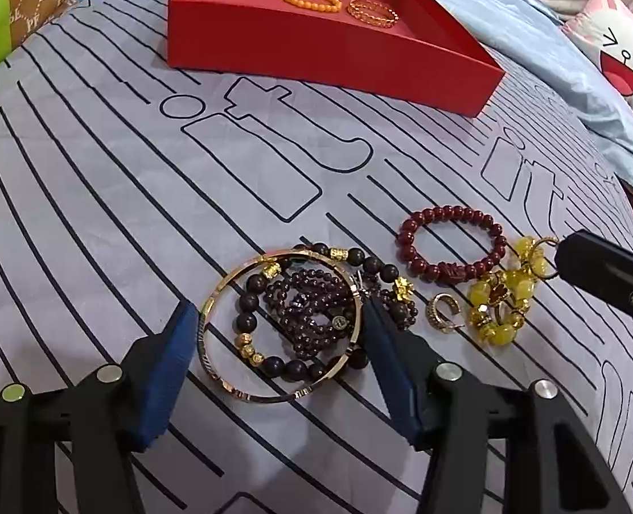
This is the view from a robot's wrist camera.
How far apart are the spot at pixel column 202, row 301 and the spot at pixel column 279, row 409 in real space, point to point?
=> Best guess: 5.0 cm.
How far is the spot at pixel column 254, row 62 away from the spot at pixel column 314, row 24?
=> About 4.6 cm, straight-line.
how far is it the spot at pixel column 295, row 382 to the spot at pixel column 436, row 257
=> My estimate is 9.3 cm.
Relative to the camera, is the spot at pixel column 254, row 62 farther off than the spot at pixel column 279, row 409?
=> Yes
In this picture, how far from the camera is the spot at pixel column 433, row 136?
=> The depth is 21.9 cm.
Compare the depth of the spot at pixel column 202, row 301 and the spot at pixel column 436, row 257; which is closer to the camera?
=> The spot at pixel column 202, row 301 is the nearer one.
